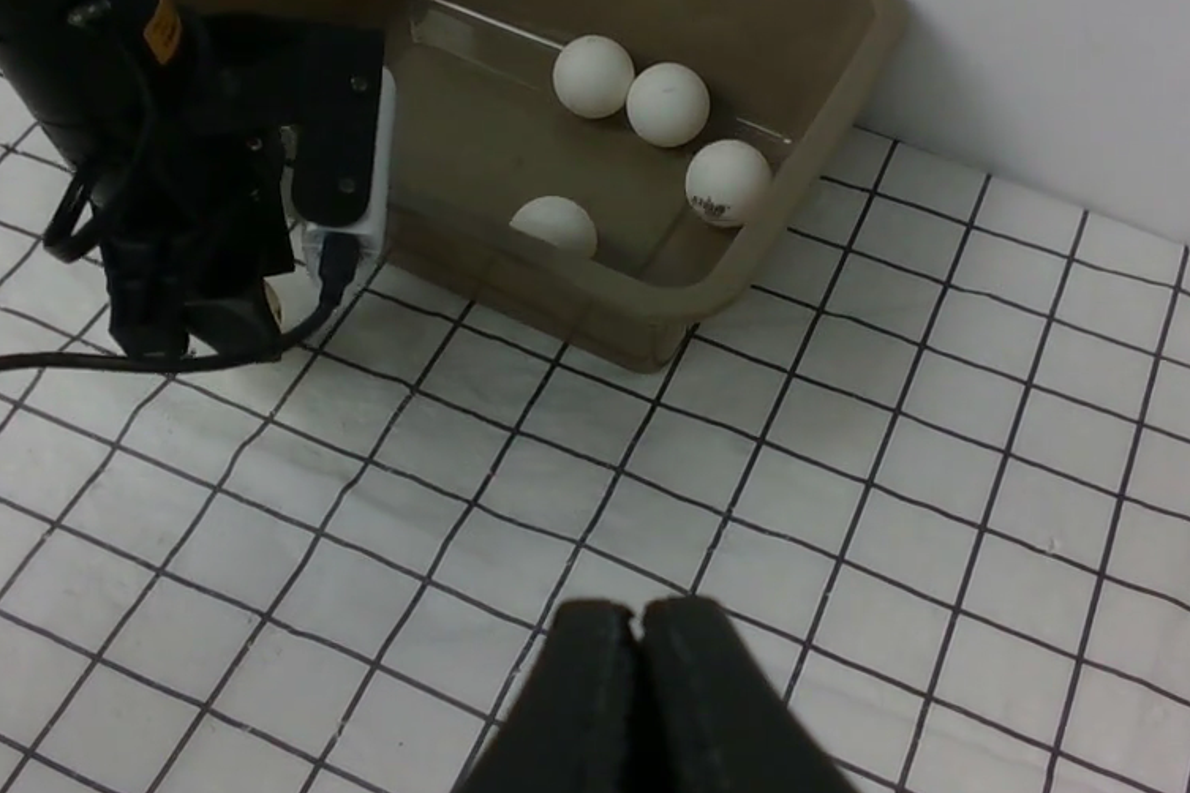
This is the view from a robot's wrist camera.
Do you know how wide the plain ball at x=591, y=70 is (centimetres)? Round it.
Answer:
about 4 centimetres
